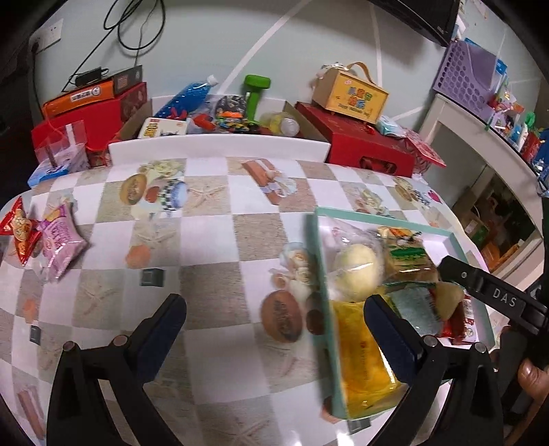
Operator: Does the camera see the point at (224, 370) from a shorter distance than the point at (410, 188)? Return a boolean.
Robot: True
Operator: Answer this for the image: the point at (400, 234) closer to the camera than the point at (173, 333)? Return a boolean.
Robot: False
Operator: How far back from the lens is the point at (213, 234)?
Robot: The picture puts the point at (213, 234) at a depth of 22.9 centimeters.
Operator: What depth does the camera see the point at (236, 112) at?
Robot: The distance from the camera to the point at (236, 112) is 46.1 centimeters.
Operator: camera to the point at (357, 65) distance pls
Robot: The estimated depth of the point at (357, 65) from the camera is 46.6 centimeters.
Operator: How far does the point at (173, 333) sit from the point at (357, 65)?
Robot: The direct distance between the point at (357, 65) and the point at (173, 333) works out to 77.1 centimeters.
